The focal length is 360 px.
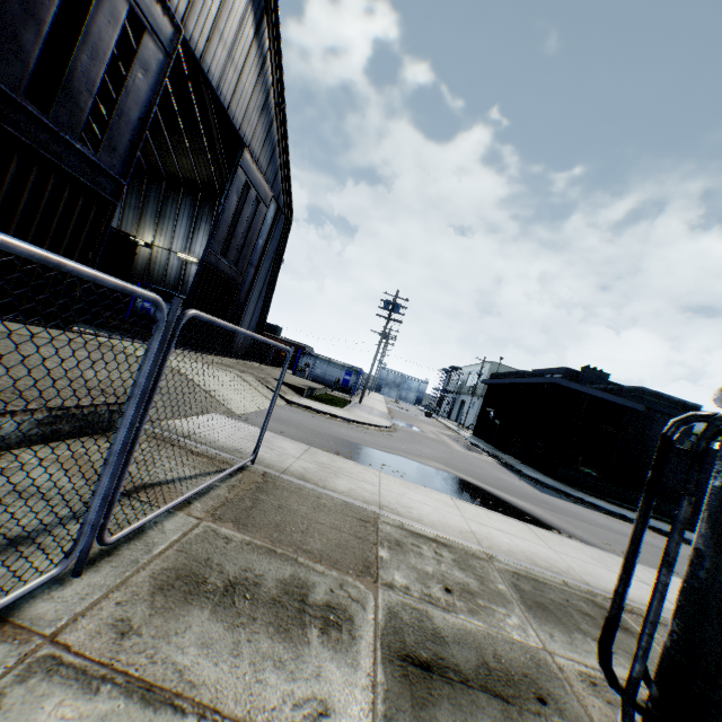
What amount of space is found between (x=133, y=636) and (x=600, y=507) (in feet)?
64.5

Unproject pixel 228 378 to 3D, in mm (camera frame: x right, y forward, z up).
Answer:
(-5152, 14031, -680)

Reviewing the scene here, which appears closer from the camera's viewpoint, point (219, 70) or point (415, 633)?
point (415, 633)

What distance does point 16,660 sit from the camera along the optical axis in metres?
2.00

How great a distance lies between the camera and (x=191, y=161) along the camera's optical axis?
24.8 meters

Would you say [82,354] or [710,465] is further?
[710,465]

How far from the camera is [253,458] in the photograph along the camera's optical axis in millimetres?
6383

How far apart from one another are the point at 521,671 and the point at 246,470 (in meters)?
4.45

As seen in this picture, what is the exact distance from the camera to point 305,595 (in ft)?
11.1

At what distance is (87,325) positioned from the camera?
1476 cm

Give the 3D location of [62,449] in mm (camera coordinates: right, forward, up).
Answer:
(-3807, 4605, -1130)

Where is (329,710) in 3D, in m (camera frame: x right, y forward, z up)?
(-0.20, 2.33, -2.25)

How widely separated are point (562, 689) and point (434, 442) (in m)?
18.5

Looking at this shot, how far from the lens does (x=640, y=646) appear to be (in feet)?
8.40

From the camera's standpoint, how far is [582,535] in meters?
10.5

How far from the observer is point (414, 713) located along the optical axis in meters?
2.51

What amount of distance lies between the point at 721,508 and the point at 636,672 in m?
1.35

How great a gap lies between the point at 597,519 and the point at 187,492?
51.3ft

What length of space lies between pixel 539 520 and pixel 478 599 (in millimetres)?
7454

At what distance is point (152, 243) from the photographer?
2756 centimetres

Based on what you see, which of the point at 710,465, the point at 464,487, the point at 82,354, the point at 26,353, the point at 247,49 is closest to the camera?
the point at 26,353

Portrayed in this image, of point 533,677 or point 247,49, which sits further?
point 247,49

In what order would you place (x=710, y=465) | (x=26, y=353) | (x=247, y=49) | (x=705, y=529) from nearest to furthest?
1. (x=705, y=529)
2. (x=26, y=353)
3. (x=247, y=49)
4. (x=710, y=465)
